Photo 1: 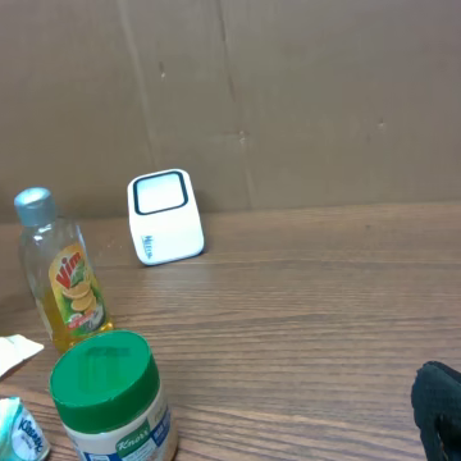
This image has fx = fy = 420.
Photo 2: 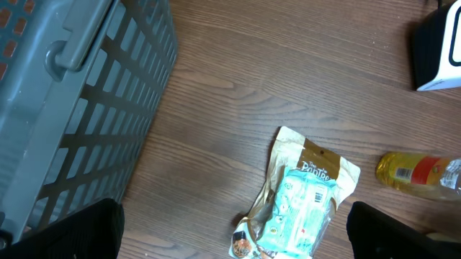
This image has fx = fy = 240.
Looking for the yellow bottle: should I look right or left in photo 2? right
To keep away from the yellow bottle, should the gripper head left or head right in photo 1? right
